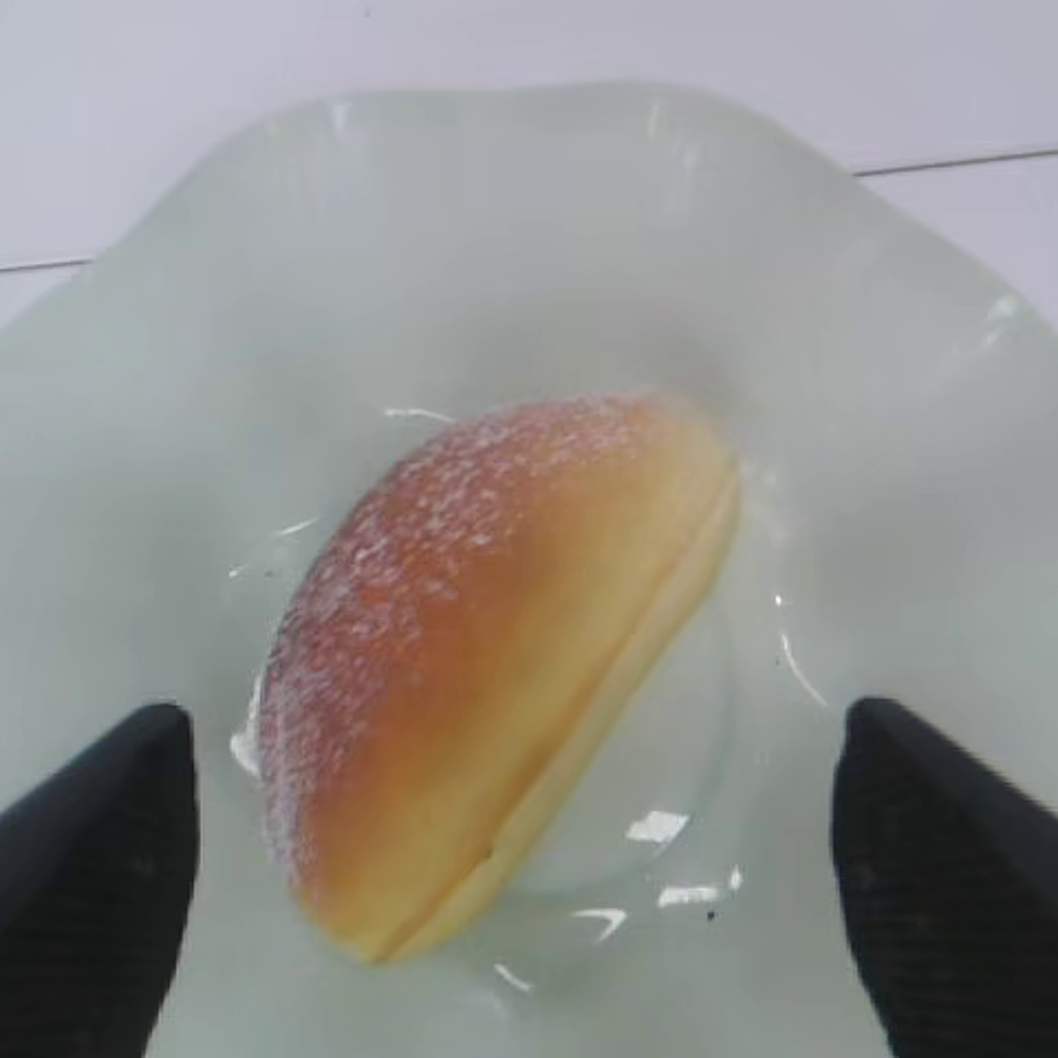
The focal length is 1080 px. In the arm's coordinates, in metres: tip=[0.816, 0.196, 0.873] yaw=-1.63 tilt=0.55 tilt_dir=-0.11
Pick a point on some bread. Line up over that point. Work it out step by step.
Bread: pixel (472, 633)
Spot straight below the gripper: (502, 756)
Gap right in the picture ≈ -0.005 m
Gap up in the picture ≈ 0.019 m
Picture right, in the arm's axes = (cos(yaw), sin(yaw)) = (cos(-1.63), sin(-1.63)) = (-0.059, -0.998)
Picture up, in the arm's axes = (-sin(yaw), cos(yaw)) = (0.998, -0.059)
Move = gap right * picture right + gap up * picture up = -0.005 * (-0.059, -0.998) + 0.019 * (0.998, -0.059) = (0.019, 0.004) m
Goal = tip + move = (0.816, 0.196) + (0.019, 0.004) = (0.835, 0.200) m
Length of the move = sqrt(0.019^2 + 0.004^2) = 0.019 m
Lined up before the move (within 0.02 m)? 0.019 < 0.02, so yes
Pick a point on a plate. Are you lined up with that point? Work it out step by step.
Plate: pixel (378, 270)
Spot straight below the gripper: (502, 756)
Gap right in the picture ≈ -0.023 m
Gap up in the picture ≈ 0.088 m
Picture right, in the arm's axes = (cos(yaw), sin(yaw)) = (cos(-1.63), sin(-1.63)) = (-0.059, -0.998)
Picture up, in the arm's axes = (-sin(yaw), cos(yaw)) = (0.998, -0.059)
Move = gap right * picture right + gap up * picture up = -0.023 * (-0.059, -0.998) + 0.088 * (0.998, -0.059) = (0.089, 0.018) m
Goal = tip + move = (0.816, 0.196) + (0.089, 0.018) = (0.905, 0.214) m
Length of the move = sqrt(0.089^2 + 0.018^2) = 0.091 m
Lined up (within 0.02 m)? 0.091 >= 0.02, so no
